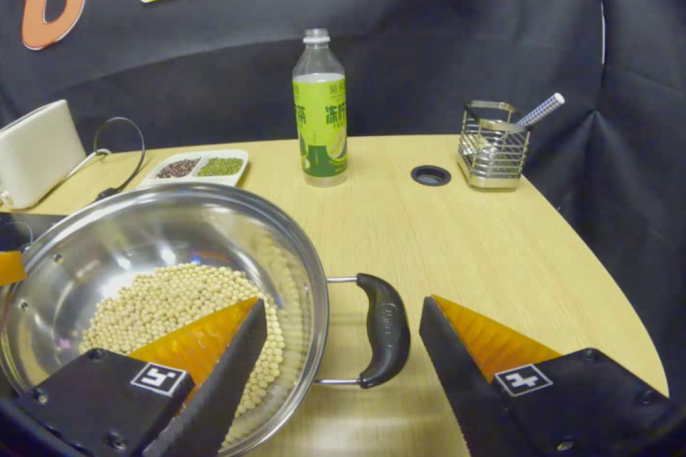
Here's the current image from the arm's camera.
If x were measured leftward from the right edge, which of the pot at <153, 228> and the image centre would have the higher x, the centre or the object?
=> the object
Starting at the middle of the photo, does the path to the pot at <153, 228> head away from or towards the left border?
=> towards
